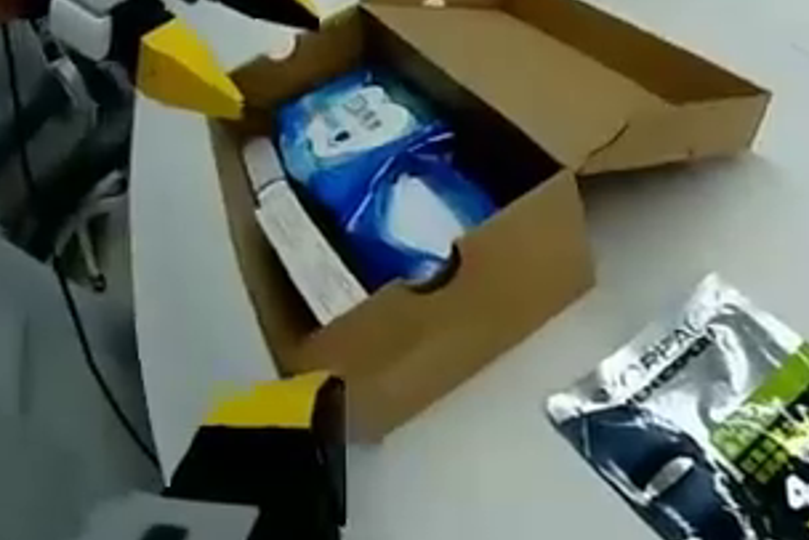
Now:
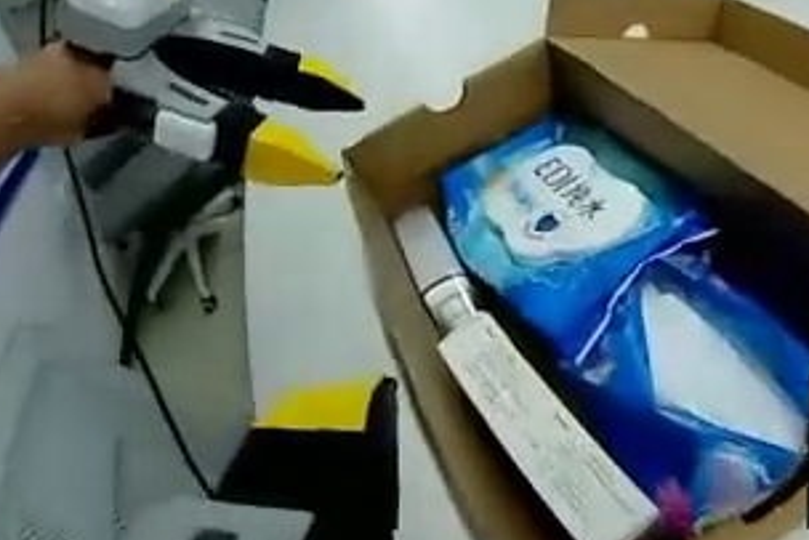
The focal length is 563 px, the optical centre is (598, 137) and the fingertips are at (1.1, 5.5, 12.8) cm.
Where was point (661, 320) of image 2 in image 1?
[405, 193]
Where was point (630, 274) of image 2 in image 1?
[387, 162]
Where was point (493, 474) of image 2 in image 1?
[277, 286]
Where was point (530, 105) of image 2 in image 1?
[346, 56]
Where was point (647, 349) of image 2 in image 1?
[387, 208]
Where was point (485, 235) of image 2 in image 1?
[303, 150]
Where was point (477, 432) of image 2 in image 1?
[272, 263]
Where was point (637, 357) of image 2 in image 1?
[377, 212]
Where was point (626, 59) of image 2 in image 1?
[415, 20]
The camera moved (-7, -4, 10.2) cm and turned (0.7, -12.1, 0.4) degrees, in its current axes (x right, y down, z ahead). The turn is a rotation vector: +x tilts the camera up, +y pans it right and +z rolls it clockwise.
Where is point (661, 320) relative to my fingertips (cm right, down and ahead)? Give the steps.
Match in image 1: (405, 193)
Lens distortion: too large to triangulate
Depth ≈ 22.2 cm
Right of the camera ≈ 2.6 cm
Down from the camera ≈ 7.6 cm
Offset = (right, down, depth) − fingertips = (2.6, 7.6, 22.2) − (1.1, 5.5, 12.8) = (1.5, 2.1, 9.4) cm
Between the fingers? no
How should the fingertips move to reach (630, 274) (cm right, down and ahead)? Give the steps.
Match in image 1: (387, 162)
Lens distortion: too large to triangulate
Depth ≈ 24.2 cm
Right of the camera = (x − centre x) × depth / focal length = (630 − 598) × 24.2 / 563 = 1.4 cm
Down from the camera = (y − centre y) × depth / focal length = (274 − 137) × 24.2 / 563 = 5.9 cm
Offset = (right, down, depth) − fingertips = (1.4, 5.9, 24.2) − (1.1, 5.5, 12.8) = (0.3, 0.4, 11.4) cm
Between the fingers? no
